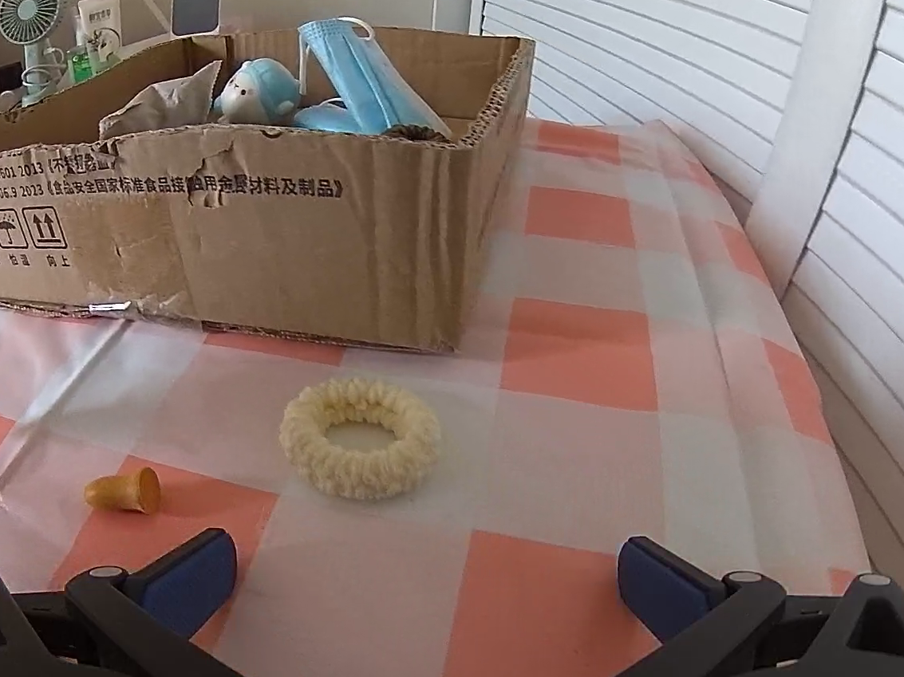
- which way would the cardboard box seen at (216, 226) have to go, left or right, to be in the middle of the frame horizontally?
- right
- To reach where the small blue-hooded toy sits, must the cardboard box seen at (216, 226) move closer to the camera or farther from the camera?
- farther
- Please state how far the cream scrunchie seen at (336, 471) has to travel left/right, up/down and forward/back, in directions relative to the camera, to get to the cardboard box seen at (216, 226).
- left by 4.4 cm, up by 7.6 cm and forward by 1.8 cm
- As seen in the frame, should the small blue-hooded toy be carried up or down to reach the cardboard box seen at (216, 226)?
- down
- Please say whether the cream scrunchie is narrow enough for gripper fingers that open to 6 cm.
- yep
